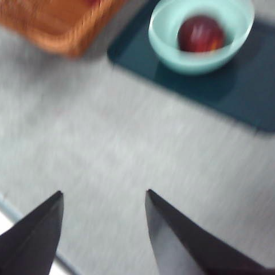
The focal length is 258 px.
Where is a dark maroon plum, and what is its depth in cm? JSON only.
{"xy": [200, 33], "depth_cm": 32.5}
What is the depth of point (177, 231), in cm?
8.4
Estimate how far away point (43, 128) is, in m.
0.38
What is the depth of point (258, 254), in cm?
25.7
